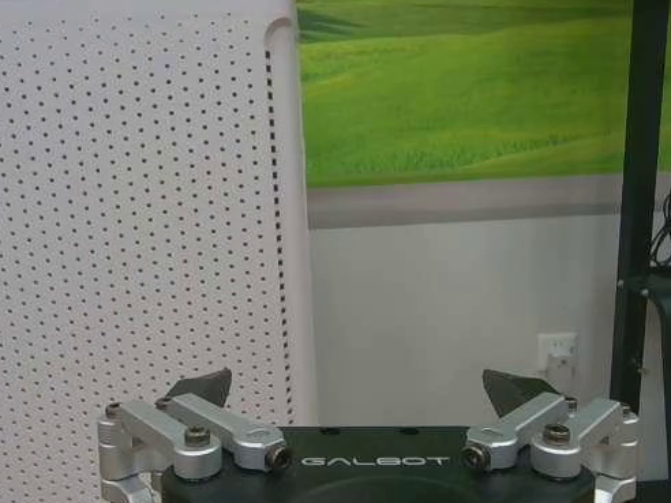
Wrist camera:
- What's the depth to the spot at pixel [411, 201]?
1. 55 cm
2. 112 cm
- 2. 112 cm
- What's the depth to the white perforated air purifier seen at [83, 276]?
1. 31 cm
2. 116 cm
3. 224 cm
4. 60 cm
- 4. 60 cm
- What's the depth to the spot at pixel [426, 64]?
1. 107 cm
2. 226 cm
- 1. 107 cm
